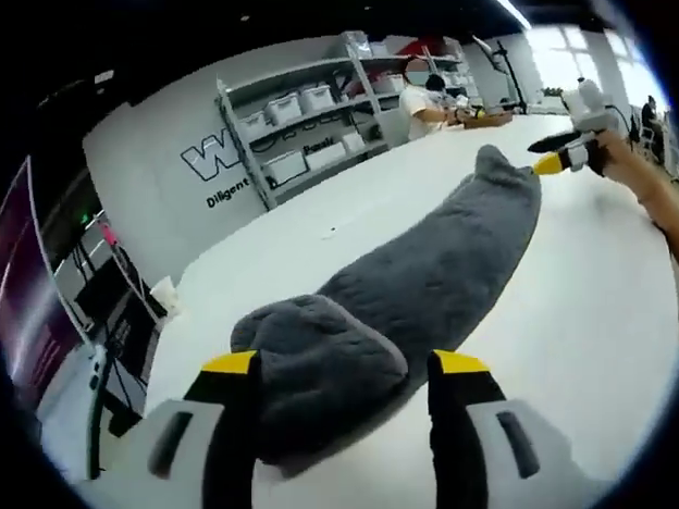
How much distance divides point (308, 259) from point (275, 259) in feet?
0.330

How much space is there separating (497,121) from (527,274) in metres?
1.234

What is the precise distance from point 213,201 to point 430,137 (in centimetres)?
220.7

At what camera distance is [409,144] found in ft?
3.804

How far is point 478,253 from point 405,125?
1.728 m

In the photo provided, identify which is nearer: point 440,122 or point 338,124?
point 440,122

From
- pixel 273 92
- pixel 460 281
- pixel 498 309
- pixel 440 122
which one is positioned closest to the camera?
pixel 498 309

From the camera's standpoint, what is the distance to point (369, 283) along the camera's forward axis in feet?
0.804

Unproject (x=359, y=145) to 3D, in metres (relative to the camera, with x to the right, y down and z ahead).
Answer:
(0.236, -1.301, 2.518)

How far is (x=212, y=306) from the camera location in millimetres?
406

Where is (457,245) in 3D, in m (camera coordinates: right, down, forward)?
(0.138, -0.011, 0.245)

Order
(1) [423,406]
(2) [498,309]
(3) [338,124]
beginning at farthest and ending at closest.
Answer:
(3) [338,124]
(2) [498,309]
(1) [423,406]

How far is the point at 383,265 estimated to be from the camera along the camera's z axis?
10.41 inches

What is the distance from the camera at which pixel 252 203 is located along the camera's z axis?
2.457 metres

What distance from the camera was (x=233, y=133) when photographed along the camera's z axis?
6.811 feet

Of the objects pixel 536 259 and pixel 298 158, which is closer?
pixel 536 259

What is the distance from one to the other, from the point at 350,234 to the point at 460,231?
0.665 ft

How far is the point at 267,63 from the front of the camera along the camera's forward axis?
2045mm

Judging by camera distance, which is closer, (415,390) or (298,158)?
(415,390)

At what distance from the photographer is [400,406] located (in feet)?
0.447

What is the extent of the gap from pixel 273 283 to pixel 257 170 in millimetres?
1753

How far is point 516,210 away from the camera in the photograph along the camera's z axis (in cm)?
25.7

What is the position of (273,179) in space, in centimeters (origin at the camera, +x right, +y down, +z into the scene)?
(-67.4, -76.0, 220.2)
